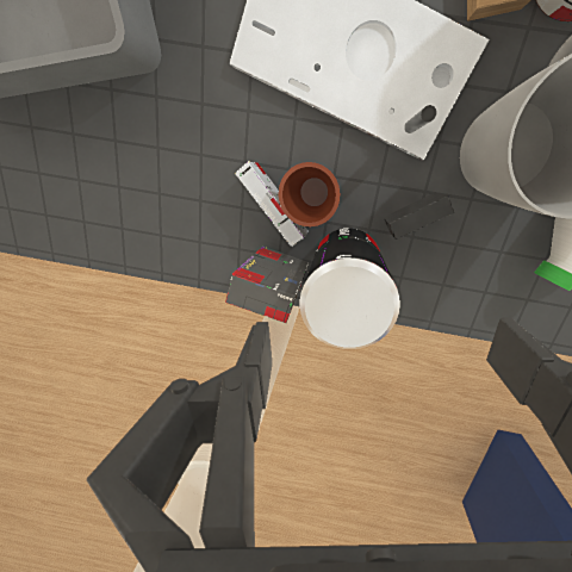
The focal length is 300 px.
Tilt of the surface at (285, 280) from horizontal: 90 deg
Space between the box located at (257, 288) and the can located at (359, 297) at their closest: 0.007 m
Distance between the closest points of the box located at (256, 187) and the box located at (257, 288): 0.018 m
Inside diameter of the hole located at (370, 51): 0.040 m
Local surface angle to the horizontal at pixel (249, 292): 0 deg
